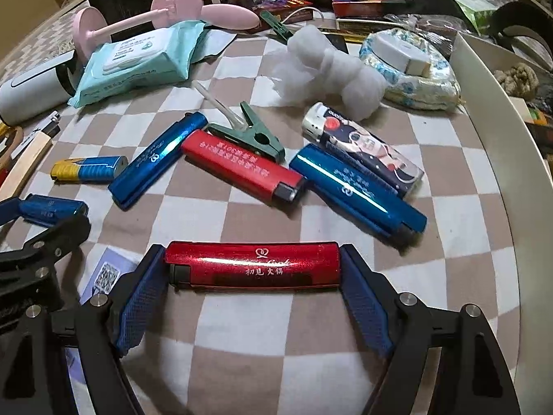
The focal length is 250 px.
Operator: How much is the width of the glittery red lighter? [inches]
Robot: 0.8 inches
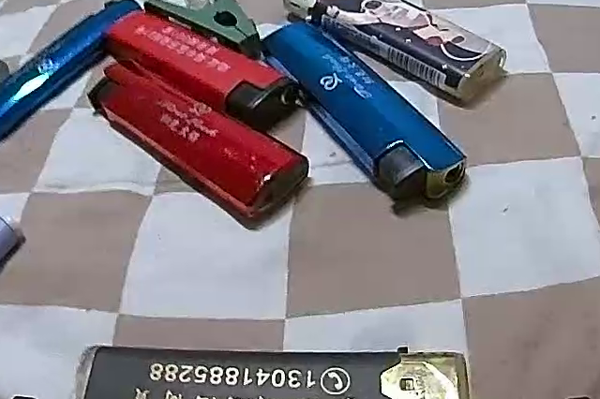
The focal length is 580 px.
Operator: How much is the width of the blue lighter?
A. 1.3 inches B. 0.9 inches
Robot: B
